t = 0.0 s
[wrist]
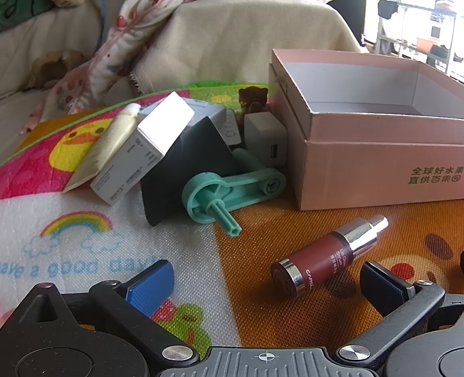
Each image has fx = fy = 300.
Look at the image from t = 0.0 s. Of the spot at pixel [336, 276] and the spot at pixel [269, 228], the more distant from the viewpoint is the spot at pixel [269, 228].
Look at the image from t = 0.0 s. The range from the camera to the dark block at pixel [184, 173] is 0.188 m.
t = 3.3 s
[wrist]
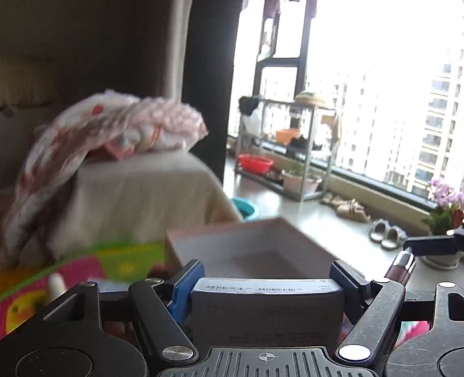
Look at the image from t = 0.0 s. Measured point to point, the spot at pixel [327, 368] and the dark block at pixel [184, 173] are 0.151 m apart.
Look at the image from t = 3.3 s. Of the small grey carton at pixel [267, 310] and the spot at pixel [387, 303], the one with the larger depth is the small grey carton at pixel [267, 310].
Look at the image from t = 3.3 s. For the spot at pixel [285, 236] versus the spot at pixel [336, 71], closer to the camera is the spot at pixel [285, 236].
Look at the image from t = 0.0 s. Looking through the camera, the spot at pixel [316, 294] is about 0.143 m away.
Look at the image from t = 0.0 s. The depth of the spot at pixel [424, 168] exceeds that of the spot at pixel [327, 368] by 0.118 m.
